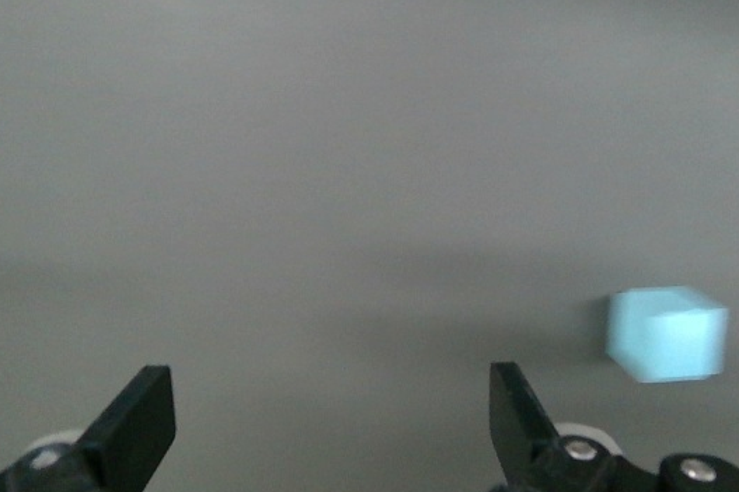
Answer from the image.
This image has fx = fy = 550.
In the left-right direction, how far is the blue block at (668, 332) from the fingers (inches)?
10.7 inches right
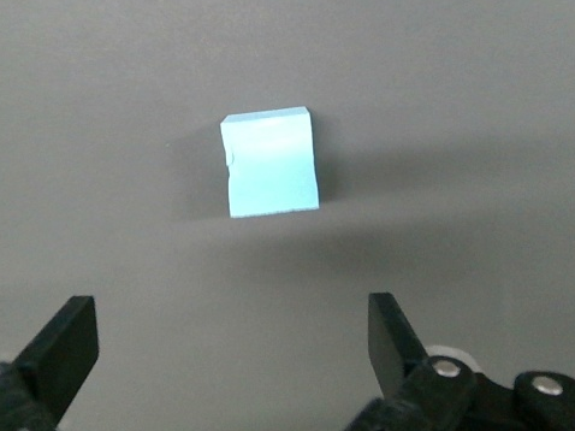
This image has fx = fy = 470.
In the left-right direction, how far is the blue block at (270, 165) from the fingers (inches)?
0.6 inches right
